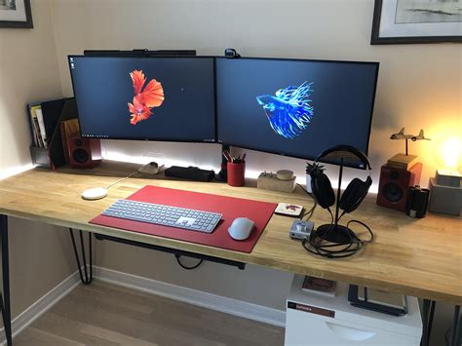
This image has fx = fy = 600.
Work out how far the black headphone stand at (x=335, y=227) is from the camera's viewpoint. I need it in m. 1.96 meters or so.
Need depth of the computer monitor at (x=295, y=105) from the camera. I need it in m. 2.14 meters from the camera.
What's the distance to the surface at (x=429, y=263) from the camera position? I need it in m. Approximately 1.80 meters.
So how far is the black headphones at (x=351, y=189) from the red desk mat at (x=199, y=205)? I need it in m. Roughly 0.56 meters.
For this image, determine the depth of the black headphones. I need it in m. Looks like 1.90 meters.
